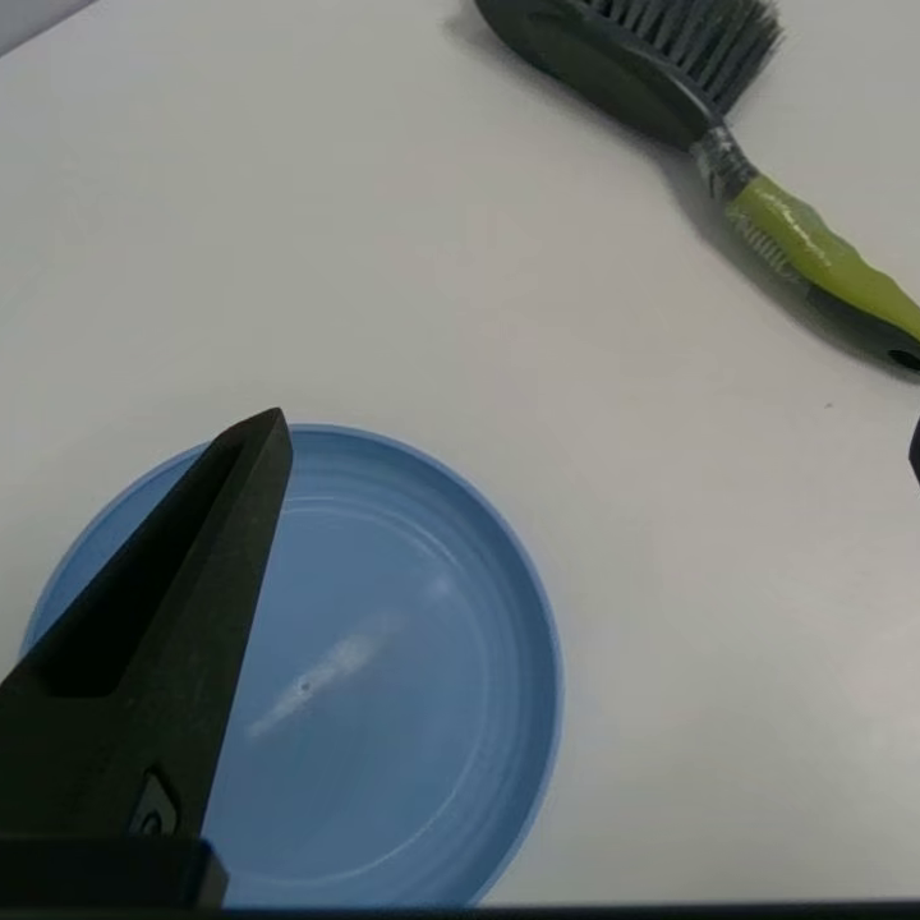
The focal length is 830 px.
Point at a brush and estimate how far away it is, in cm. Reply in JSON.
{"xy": [659, 59], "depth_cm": 34.7}
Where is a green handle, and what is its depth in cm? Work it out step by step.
Pixel: (852, 291)
Endpoints: (822, 310), (865, 262)
Apparent size = sqrt((865 - 822)**2 + (310 - 262)**2) = 64 px
True size ~ 2.6 cm
Depth = focal length * true size / apparent size = 830 * 2.6 / 64 = 33.7 cm
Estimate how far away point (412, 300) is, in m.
0.367
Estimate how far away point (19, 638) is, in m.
0.331
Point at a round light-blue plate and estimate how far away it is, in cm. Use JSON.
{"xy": [387, 755], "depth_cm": 31.2}
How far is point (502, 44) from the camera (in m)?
0.401
